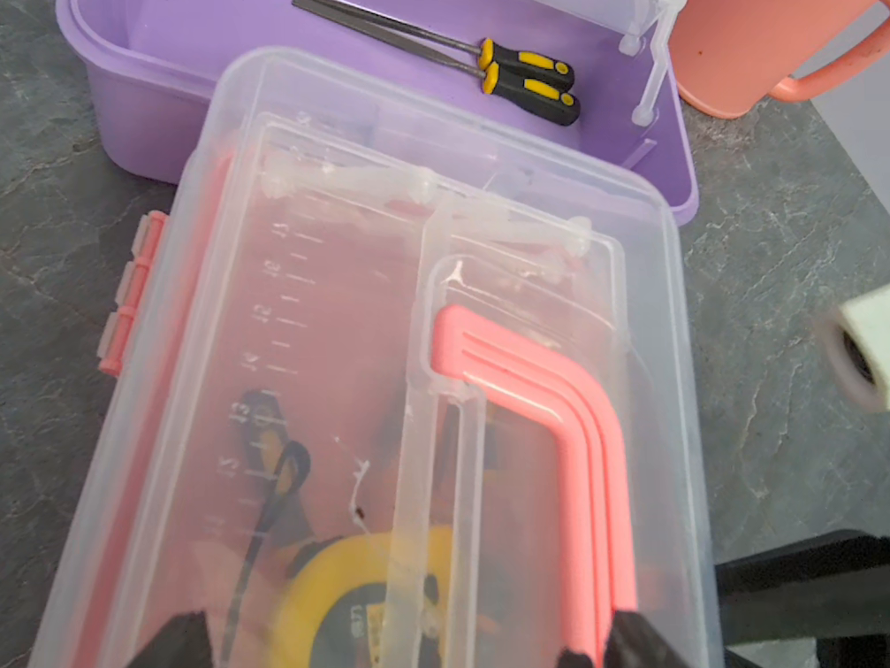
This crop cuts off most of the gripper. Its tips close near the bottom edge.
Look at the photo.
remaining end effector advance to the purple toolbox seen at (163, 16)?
It's 268 mm.
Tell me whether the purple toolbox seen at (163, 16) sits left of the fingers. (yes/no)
yes
